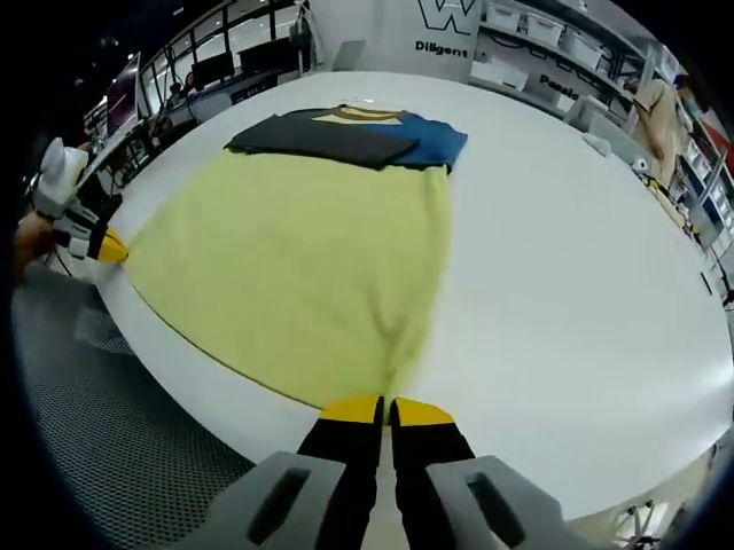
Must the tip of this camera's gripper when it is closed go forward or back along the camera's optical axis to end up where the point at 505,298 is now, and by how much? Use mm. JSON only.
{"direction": "forward", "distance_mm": 28}

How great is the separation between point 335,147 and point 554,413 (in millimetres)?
339

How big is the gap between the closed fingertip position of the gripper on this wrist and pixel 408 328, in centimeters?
3.4

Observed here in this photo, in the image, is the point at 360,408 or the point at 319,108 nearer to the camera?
the point at 360,408

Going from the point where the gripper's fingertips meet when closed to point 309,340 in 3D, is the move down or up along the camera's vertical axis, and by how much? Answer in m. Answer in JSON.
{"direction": "up", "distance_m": 0.023}

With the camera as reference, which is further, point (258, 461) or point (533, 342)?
point (533, 342)

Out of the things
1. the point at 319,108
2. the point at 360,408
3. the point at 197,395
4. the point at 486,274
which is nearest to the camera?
the point at 360,408

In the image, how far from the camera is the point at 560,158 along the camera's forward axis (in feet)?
1.068

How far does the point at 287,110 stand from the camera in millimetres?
394

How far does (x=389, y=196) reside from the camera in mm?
209

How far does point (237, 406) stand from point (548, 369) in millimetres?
199

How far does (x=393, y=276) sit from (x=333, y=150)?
193 millimetres

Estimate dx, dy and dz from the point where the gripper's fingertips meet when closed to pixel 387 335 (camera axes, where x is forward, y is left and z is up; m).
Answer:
(0.012, 0.007, 0.027)

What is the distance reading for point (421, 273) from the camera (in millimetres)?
164

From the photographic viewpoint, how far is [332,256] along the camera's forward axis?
0.170 metres

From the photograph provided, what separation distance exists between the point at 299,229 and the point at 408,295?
4.02 inches

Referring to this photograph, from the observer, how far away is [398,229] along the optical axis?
0.609ft

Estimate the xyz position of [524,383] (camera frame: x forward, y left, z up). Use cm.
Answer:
(12.3, -9.1, -6.1)

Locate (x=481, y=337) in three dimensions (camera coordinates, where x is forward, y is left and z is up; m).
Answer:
(0.141, -0.064, -0.032)

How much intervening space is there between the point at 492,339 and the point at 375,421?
9.5 centimetres

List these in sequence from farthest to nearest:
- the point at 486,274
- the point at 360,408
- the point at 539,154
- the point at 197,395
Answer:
the point at 539,154 → the point at 486,274 → the point at 197,395 → the point at 360,408

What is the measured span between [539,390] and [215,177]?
40.3 cm

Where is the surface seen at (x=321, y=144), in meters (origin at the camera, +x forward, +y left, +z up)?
(0.264, 0.074, 0.181)

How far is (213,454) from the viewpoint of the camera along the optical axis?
92 mm

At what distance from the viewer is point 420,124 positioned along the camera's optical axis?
31.4cm

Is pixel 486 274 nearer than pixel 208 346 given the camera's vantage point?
No

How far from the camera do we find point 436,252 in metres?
0.175
